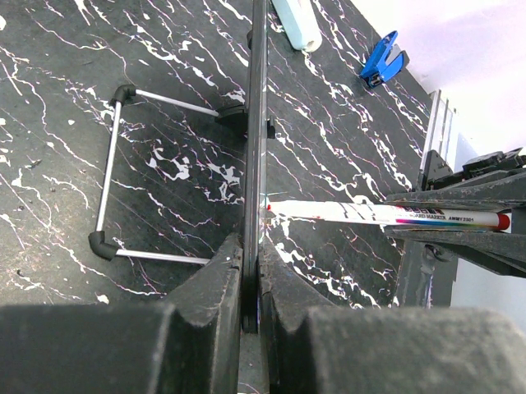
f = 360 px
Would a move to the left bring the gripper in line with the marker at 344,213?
no

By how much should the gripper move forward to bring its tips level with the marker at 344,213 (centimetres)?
approximately 2.9 centimetres

